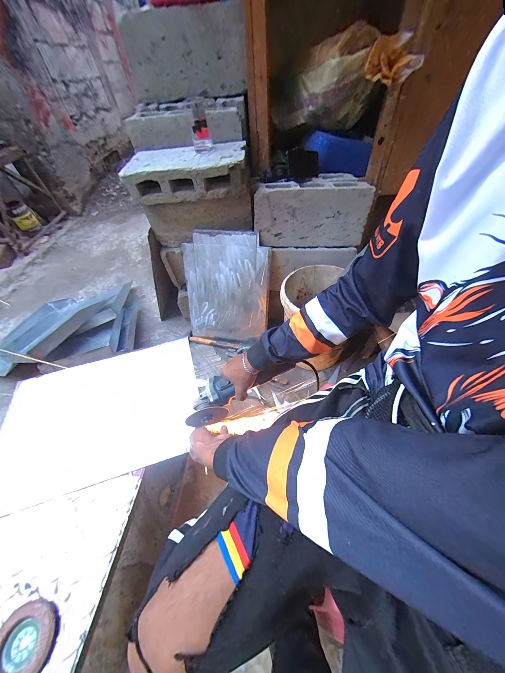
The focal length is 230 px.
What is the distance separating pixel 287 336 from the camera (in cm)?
43.7

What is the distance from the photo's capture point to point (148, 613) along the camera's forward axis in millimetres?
230

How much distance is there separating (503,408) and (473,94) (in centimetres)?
21.4

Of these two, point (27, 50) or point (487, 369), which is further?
point (27, 50)

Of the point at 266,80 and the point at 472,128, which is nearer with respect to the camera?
the point at 472,128

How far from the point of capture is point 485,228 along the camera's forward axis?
176 millimetres

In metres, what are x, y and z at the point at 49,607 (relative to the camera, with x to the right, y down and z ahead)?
(-0.339, 0.452, 0.387)

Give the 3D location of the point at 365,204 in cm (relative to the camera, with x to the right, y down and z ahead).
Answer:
(38.3, -44.8, 78.5)

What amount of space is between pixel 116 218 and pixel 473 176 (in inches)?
103.64

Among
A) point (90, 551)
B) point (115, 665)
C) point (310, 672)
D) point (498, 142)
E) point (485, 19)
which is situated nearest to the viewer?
point (498, 142)

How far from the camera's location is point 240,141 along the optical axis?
79.9 centimetres

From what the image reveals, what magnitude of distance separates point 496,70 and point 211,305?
0.955 meters

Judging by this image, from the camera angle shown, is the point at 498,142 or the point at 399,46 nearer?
the point at 498,142

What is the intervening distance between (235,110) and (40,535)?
1253mm

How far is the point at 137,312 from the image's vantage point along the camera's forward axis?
1291 mm

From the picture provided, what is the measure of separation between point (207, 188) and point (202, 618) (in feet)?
3.017

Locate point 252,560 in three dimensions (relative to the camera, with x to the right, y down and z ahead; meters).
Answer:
(0.000, 0.232, 0.240)

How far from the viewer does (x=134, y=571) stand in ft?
2.117

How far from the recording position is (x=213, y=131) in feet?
2.497

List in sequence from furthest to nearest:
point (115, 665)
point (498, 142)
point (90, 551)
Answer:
point (115, 665) > point (90, 551) > point (498, 142)

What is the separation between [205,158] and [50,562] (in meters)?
1.055

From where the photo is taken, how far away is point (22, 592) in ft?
1.314

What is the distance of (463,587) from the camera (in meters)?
0.109
